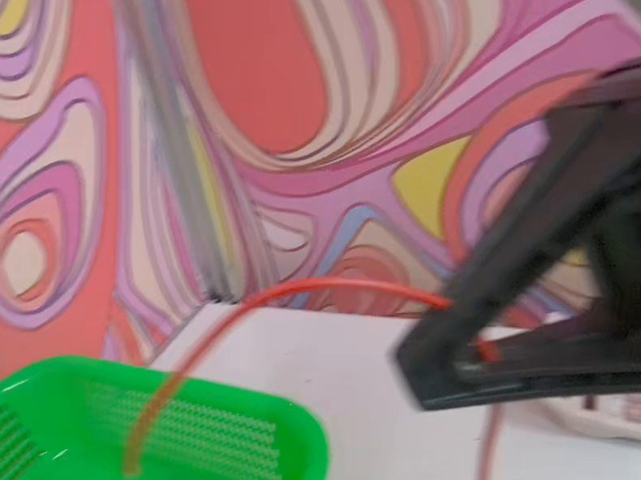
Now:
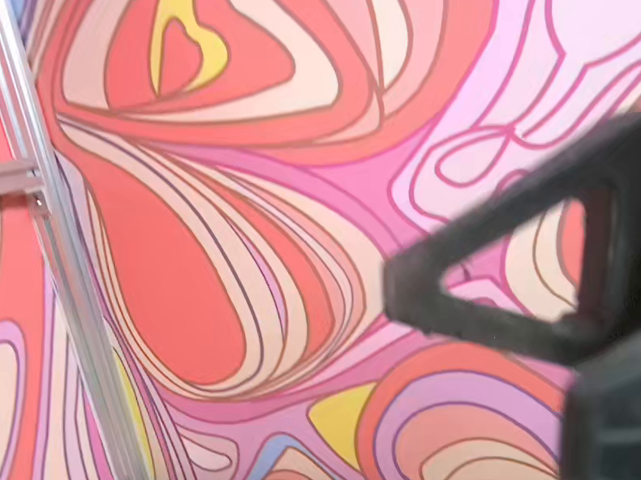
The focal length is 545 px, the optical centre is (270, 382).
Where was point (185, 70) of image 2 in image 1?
out of view
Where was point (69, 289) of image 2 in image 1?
[142, 46]
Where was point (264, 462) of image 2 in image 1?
[342, 238]
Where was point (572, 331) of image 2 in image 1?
moved
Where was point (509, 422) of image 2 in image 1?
hidden
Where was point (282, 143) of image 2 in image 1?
out of view
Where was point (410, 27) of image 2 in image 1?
out of view
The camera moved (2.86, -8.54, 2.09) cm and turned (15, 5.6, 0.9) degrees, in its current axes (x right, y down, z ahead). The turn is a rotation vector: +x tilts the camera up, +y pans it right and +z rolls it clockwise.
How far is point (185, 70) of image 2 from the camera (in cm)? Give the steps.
In image 1: out of view, so can't triangulate
Depth ~ 54.3 cm
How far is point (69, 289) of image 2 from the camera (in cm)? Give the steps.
In image 1: (142, 46)
Lens distortion: small, but non-square pixels can throw off triangulation
Depth ~ 69.2 cm
